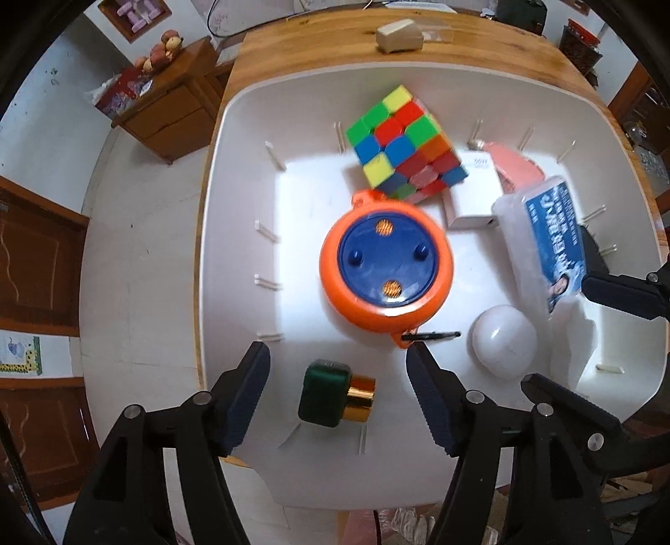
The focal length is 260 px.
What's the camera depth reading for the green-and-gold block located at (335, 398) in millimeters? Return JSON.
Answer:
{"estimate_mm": 135}
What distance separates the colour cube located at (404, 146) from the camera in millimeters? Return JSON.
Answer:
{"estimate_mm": 126}
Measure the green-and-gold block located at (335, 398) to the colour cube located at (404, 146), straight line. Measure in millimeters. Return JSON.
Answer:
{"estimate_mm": 146}
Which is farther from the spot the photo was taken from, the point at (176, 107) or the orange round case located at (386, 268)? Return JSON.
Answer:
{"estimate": "point at (176, 107)"}
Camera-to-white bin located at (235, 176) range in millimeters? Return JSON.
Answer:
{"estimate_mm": 139}
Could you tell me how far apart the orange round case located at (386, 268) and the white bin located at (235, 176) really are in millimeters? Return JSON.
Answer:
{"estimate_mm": 104}
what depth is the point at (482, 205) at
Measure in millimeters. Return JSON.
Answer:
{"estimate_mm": 151}
